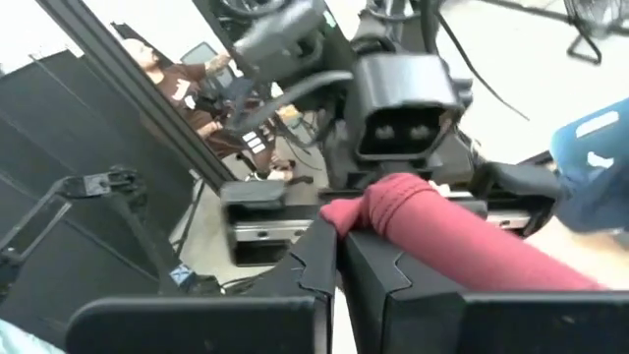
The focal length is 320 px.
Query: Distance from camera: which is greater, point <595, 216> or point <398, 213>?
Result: point <595, 216>
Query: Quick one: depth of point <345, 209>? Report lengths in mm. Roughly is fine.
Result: 96
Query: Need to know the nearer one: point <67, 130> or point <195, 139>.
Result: point <195, 139>
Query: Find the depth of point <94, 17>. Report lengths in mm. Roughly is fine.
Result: 390
